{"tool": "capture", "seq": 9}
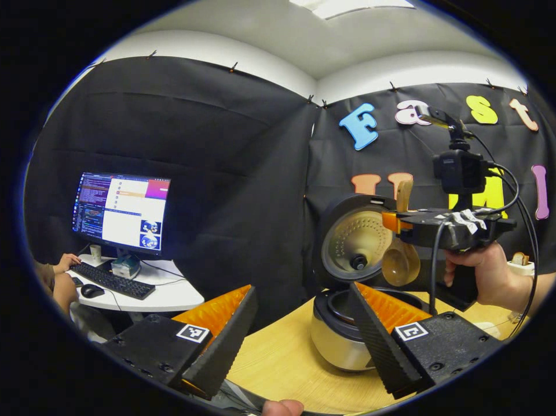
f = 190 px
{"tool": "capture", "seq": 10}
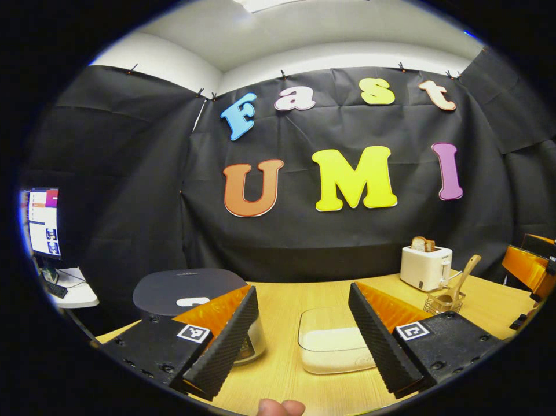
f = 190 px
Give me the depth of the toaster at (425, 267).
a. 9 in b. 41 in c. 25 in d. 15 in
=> d. 15 in
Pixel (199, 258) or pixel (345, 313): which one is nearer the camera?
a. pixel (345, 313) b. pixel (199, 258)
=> a. pixel (345, 313)
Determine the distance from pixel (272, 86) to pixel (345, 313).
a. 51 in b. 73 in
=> a. 51 in
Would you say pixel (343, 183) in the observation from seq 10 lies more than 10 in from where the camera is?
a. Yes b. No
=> a. Yes
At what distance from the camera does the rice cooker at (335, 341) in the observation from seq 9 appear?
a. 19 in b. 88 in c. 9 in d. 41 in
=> c. 9 in
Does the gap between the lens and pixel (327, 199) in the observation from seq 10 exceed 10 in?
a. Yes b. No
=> a. Yes
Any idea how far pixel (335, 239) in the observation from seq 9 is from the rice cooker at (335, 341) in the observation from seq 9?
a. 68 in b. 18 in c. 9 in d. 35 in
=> c. 9 in
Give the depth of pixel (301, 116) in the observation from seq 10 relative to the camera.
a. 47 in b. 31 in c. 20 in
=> b. 31 in
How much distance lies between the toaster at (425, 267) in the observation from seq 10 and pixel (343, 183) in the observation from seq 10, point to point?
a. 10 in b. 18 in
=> b. 18 in
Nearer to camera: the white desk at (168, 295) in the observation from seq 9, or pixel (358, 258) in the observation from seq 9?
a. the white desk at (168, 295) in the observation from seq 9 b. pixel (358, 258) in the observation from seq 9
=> b. pixel (358, 258) in the observation from seq 9
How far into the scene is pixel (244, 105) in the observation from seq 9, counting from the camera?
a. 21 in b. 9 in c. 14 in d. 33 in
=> d. 33 in
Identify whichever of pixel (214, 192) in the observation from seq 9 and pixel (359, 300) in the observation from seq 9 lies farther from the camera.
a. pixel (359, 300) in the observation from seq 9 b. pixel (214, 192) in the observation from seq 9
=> b. pixel (214, 192) in the observation from seq 9
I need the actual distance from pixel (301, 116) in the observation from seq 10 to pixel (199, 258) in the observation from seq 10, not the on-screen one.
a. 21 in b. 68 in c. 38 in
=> c. 38 in
